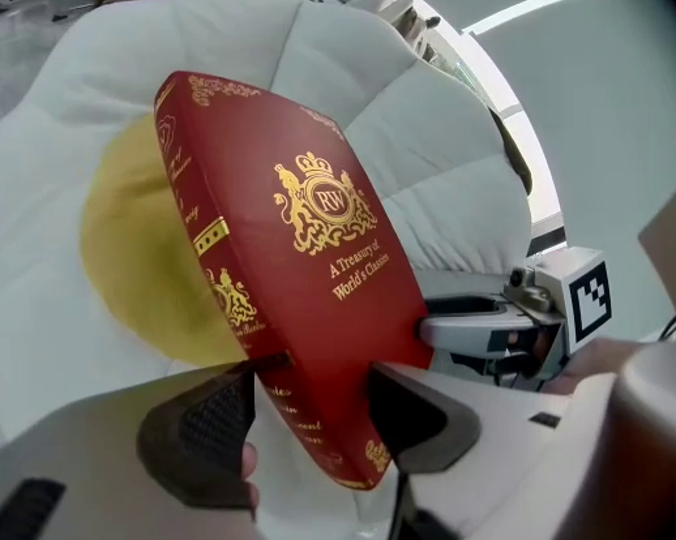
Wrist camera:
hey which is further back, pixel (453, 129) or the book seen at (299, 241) pixel (453, 129)
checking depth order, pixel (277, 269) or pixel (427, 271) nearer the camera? pixel (277, 269)
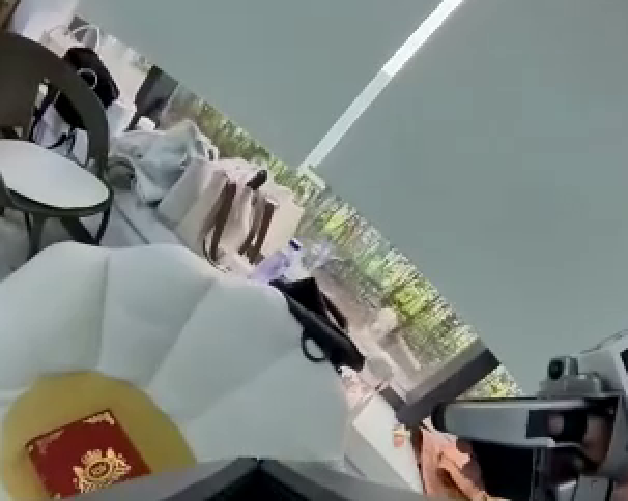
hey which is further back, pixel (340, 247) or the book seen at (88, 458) pixel (340, 247)
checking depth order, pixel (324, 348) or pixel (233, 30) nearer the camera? pixel (324, 348)
